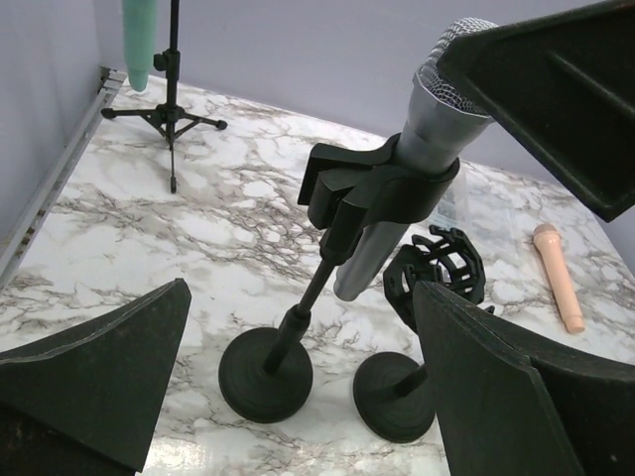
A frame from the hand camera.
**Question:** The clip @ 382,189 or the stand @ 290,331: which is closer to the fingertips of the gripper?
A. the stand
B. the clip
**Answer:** B

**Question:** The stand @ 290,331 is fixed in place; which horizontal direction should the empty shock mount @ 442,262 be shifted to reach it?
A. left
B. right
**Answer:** A

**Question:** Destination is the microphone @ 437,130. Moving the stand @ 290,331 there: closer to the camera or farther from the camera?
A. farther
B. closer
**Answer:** B

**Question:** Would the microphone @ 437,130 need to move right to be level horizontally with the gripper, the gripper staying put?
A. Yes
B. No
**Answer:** B

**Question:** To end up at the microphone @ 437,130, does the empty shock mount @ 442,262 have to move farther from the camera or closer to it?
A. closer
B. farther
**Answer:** A

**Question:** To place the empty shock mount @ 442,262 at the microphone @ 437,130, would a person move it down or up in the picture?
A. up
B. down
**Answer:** A

